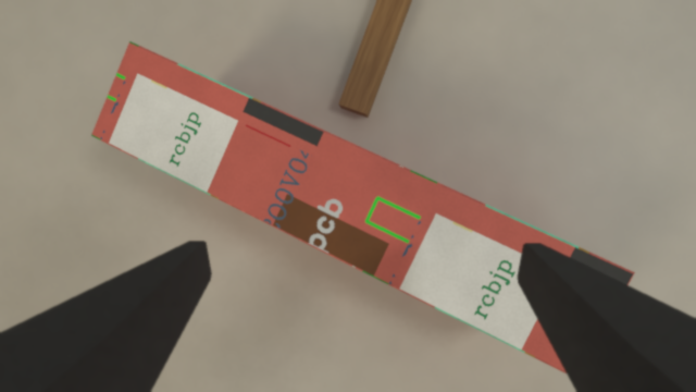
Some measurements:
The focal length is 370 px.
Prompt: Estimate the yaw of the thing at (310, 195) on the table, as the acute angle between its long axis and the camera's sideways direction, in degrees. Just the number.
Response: 25

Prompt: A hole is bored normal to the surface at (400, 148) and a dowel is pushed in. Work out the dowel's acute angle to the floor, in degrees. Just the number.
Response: 90

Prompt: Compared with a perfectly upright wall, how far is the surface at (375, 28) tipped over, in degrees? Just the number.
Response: 90

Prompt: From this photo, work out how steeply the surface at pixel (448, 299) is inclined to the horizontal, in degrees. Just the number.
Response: 0

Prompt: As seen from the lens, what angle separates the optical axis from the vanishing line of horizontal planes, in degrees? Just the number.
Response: 82

